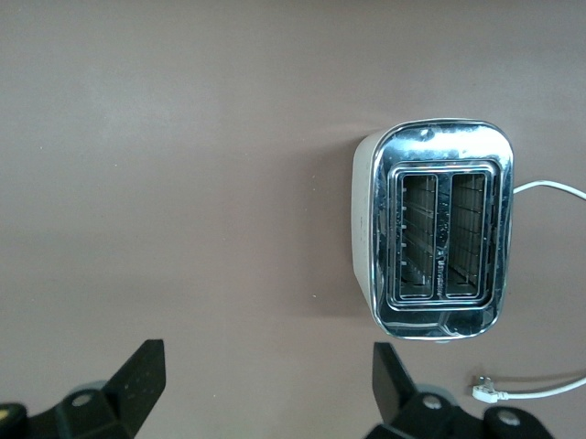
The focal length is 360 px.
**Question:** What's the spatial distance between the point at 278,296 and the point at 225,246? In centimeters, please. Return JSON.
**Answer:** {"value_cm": 12.2}

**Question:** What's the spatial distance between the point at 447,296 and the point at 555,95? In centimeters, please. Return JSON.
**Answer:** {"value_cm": 37.6}

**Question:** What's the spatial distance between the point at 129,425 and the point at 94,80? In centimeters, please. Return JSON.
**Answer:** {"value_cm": 56.8}

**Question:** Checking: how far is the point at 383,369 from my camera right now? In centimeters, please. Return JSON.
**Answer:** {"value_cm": 13.0}

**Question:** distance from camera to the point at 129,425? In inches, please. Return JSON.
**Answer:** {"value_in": 4.7}

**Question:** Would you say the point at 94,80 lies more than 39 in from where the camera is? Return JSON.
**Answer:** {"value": false}

